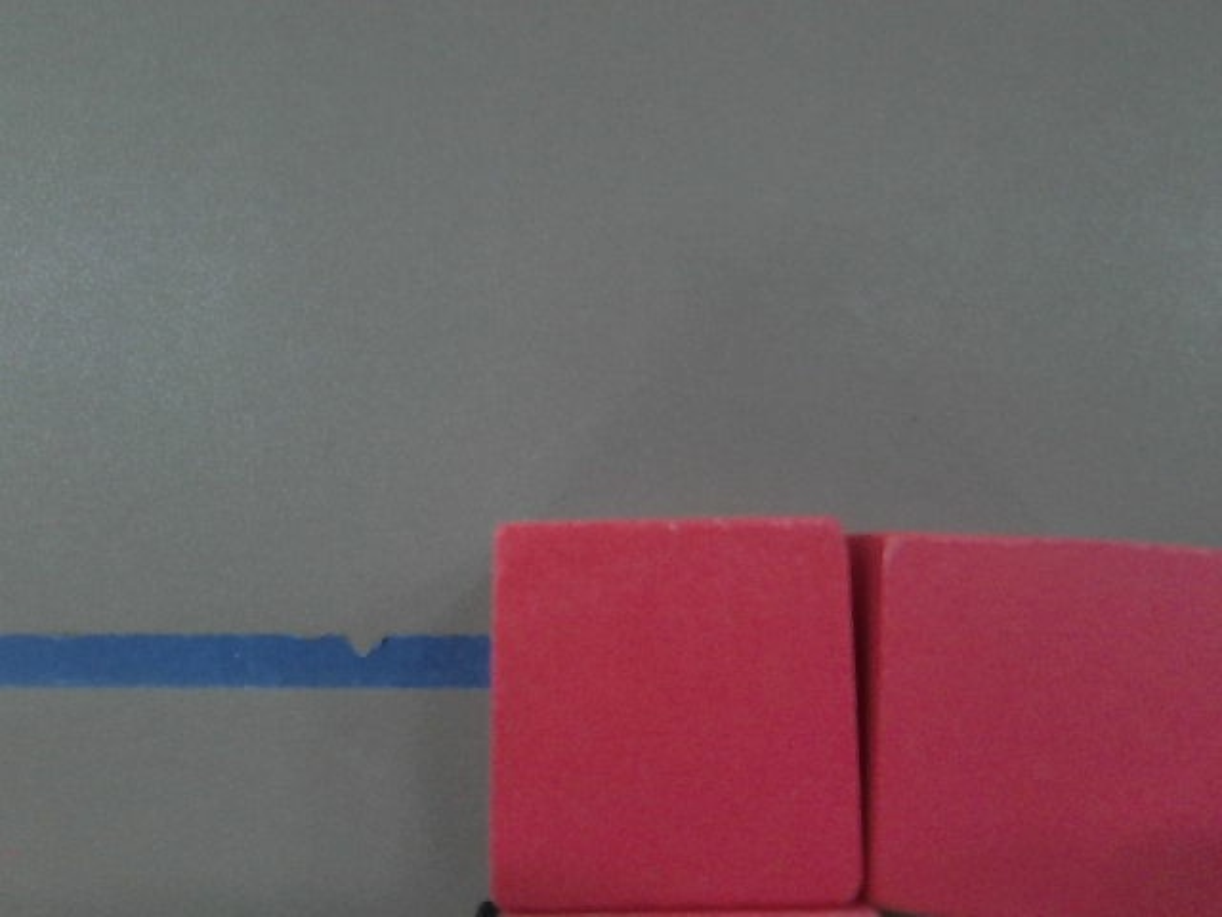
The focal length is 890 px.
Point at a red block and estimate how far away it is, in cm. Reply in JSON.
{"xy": [676, 702], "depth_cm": 12.0}
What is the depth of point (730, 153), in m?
0.180
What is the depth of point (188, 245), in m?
0.178
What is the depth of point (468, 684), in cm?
16.9
